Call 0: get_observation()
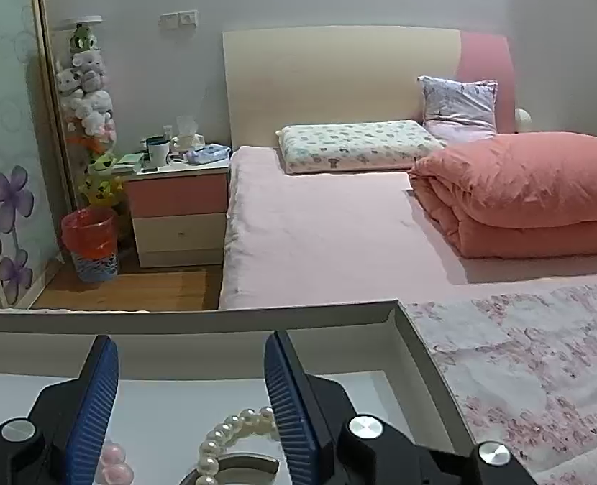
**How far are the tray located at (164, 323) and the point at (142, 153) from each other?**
About 1.89 m.

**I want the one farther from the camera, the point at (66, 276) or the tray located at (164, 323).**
That would be the point at (66, 276).

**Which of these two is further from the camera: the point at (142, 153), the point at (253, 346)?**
The point at (142, 153) sits farther back.

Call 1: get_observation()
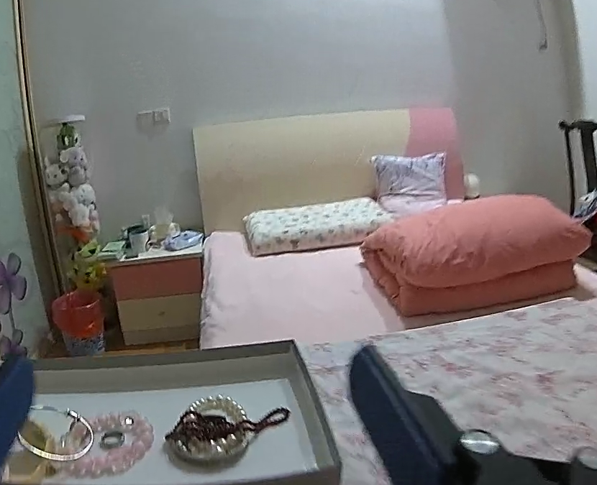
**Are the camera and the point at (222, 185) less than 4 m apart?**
yes

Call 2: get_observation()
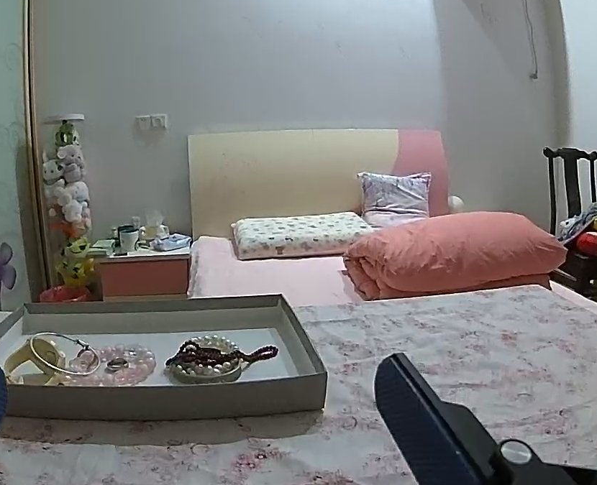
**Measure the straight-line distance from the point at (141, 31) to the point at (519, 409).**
2.47 m or so.

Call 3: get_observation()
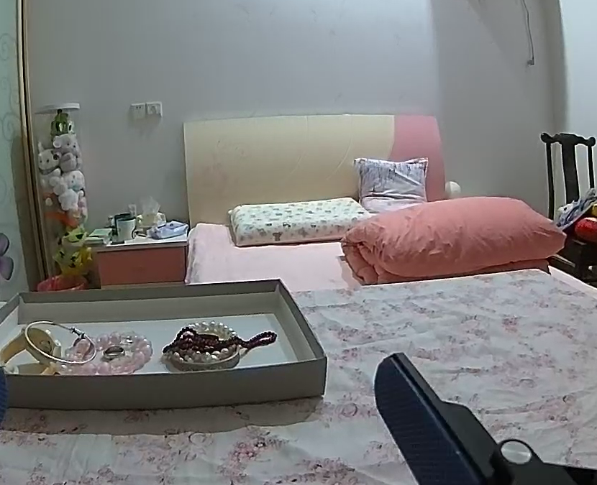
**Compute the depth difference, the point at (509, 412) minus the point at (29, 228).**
Looks like -1.78 m.

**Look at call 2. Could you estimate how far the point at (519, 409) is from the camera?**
0.33 m or so.

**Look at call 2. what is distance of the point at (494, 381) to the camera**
0.38 m.

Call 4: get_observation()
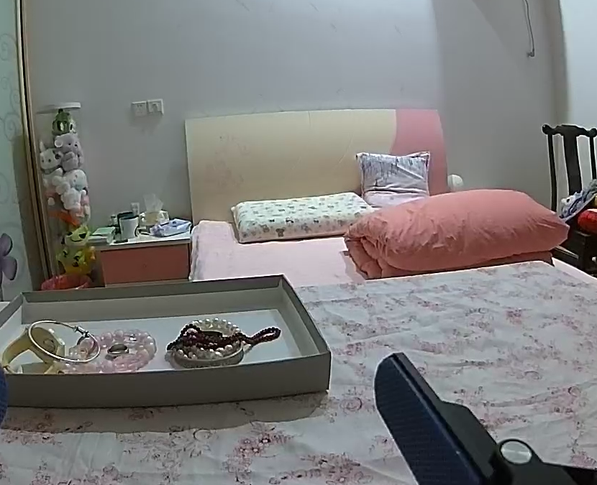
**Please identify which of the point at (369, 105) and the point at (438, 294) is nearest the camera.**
The point at (438, 294), it seems.

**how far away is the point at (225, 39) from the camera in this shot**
I'd estimate 2.23 m.

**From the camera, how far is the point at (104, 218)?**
I'd say 2.29 m.

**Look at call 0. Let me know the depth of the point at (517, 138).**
About 1.17 m.

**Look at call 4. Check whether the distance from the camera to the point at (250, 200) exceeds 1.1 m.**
yes

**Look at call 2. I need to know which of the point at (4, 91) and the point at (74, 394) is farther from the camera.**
It would be the point at (4, 91).

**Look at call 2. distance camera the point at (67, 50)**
Close to 2.08 m.

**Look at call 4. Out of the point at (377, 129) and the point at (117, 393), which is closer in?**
Going with the point at (117, 393).

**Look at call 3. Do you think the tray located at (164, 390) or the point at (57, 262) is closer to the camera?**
That would be the tray located at (164, 390).

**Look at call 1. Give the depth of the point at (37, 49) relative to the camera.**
Its depth is about 1.97 m.

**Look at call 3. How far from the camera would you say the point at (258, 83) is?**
Depth: 2.32 m.

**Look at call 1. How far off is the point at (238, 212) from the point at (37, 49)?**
approx 1.46 m

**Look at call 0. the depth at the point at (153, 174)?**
Estimated at 1.78 m.

